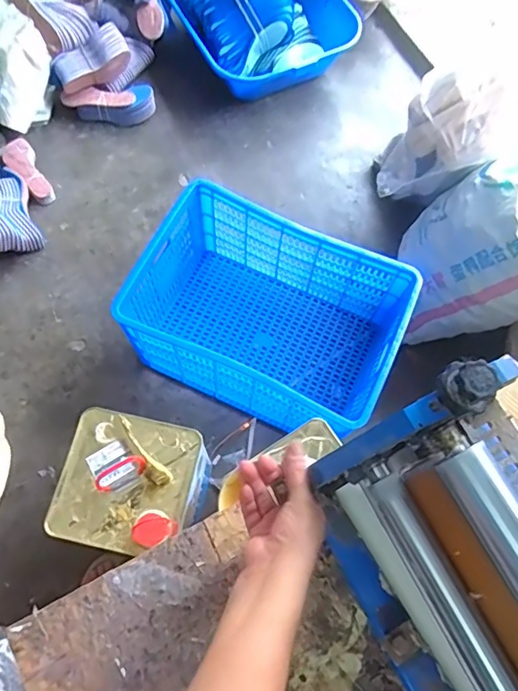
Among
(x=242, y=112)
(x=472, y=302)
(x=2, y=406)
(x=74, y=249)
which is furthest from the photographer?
(x=242, y=112)

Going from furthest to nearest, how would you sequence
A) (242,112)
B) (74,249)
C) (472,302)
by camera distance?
(242,112), (74,249), (472,302)

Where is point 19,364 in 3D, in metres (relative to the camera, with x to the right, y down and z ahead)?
(-0.645, 0.052, 1.384)

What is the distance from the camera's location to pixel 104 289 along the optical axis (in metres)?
1.478

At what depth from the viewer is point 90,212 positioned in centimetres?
156.3

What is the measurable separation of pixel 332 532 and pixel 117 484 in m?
0.497

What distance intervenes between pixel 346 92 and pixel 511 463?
1.723m

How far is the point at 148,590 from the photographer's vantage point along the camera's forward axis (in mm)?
569

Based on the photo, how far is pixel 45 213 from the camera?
1.540 metres

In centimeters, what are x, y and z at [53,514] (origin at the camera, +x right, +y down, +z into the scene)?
(-36.6, 30.1, 91.7)

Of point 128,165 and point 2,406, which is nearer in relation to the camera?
point 2,406

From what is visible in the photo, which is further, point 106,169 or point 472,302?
point 106,169

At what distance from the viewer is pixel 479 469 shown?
1.419 ft

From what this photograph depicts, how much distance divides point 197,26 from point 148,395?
1.181 meters

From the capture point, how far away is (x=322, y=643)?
55.9 cm

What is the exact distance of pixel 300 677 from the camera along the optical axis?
548 mm

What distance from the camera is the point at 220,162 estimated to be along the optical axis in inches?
67.30

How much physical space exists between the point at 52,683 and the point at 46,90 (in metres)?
1.642

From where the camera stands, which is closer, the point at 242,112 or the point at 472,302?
the point at 472,302

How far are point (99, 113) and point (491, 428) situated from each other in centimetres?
159.9

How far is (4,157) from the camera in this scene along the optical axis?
1561mm

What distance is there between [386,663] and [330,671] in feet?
0.199

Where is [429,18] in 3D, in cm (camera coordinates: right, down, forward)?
(61.4, -118.1, 185.7)
